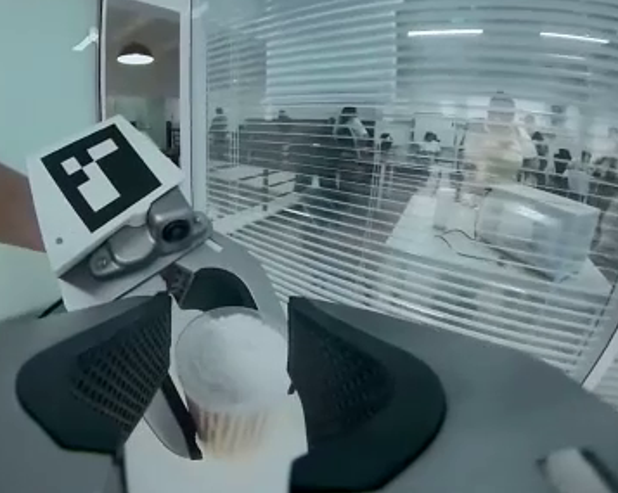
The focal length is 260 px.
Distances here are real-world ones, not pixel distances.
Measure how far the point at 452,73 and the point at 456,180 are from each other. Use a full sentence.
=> The straight-line distance between the point at 452,73 and the point at 456,180 is 0.183 m.
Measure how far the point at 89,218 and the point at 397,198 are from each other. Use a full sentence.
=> The straight-line distance between the point at 89,218 and the point at 397,198 is 0.503 m.
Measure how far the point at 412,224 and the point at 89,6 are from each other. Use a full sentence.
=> The straight-line distance between the point at 412,224 and the point at 89,6 is 1.828 m.
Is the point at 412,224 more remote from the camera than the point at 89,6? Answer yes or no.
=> no
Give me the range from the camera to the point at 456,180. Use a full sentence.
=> In camera coordinates, the point at 456,180 has a depth of 0.451 m.
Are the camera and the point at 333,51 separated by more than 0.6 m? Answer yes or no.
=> no
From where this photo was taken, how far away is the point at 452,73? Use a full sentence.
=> From the viewpoint of this photo, the point at 452,73 is 0.382 m away.
